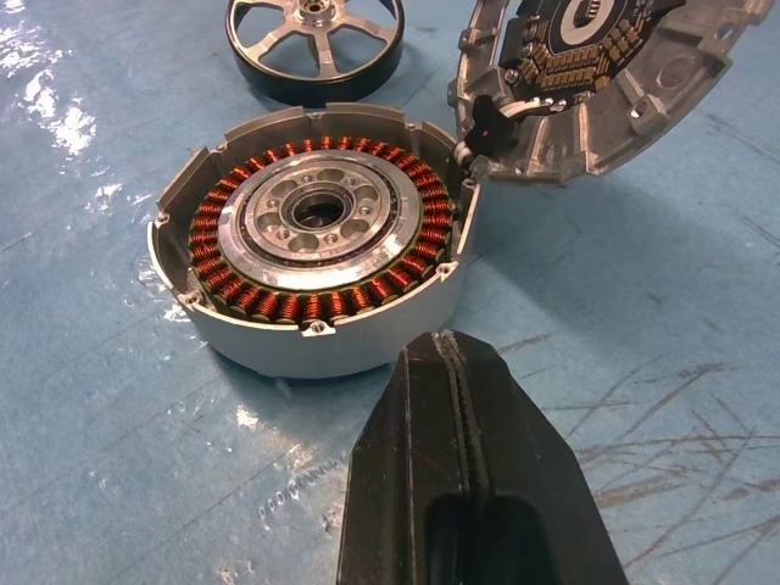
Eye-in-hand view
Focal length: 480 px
To grasp the round silver motor housing at pixel (361, 341), the gripper must open about 9.0 cm.
The lid has a depth from the camera of 13.0 cm.
From the look of it, the round silver motor housing at pixel (361, 341) is 12.2 cm from the camera.
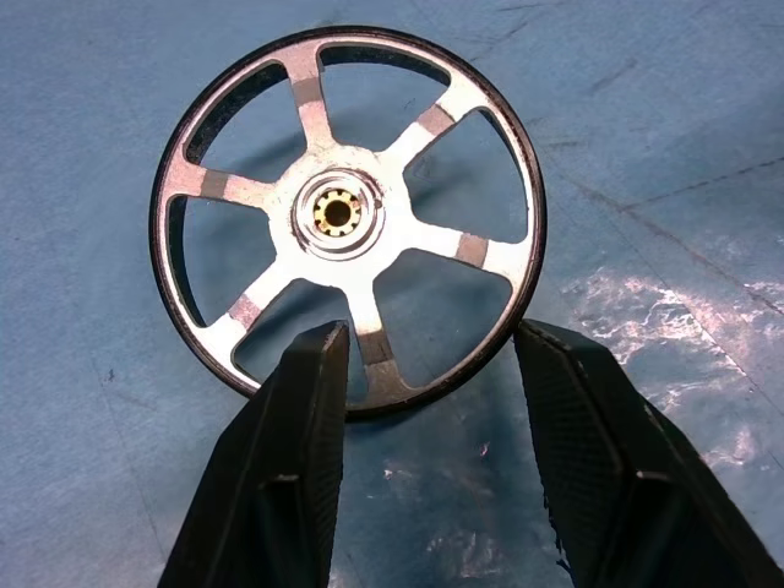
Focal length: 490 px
To grasp the small central hub at pixel (336, 208), the gripper must open about 1.0 cm.
The small central hub at pixel (336, 208) has a depth from the camera of 10.7 cm.
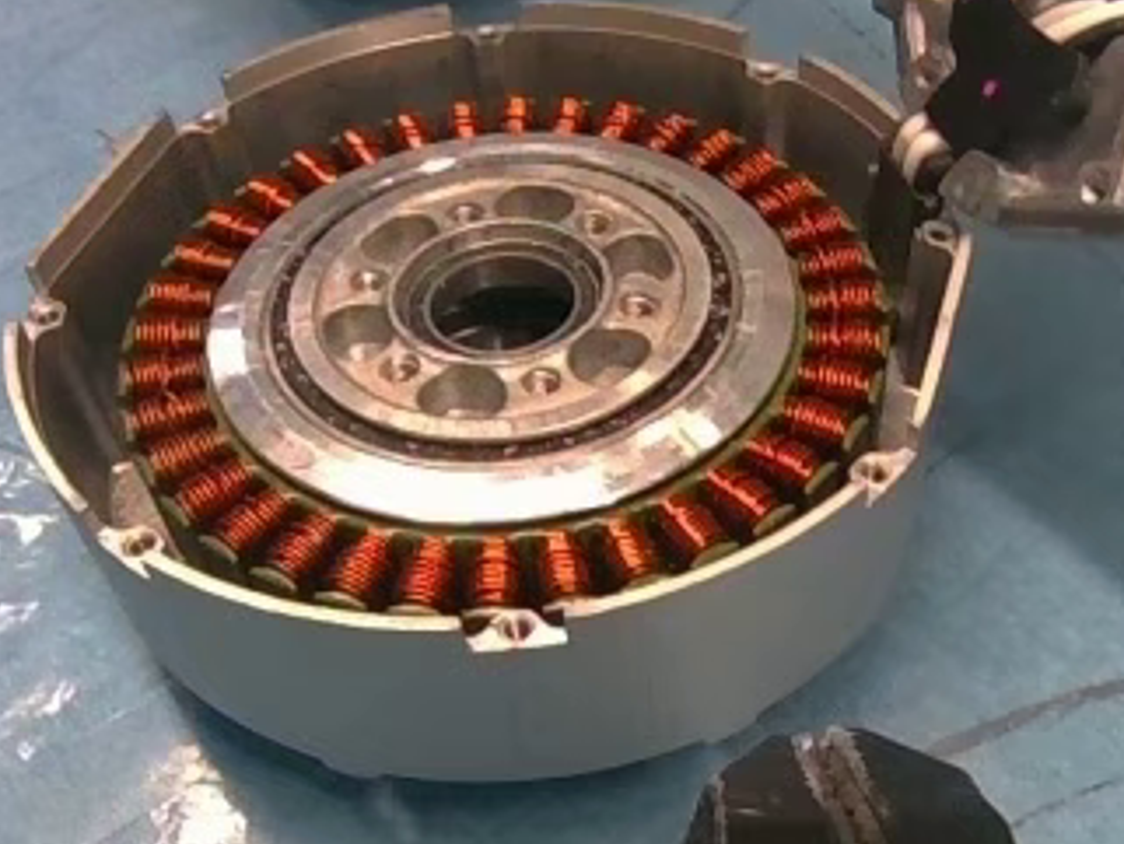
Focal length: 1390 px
The round silver motor housing at pixel (607, 681) has a depth from the camera of 12.1 cm.
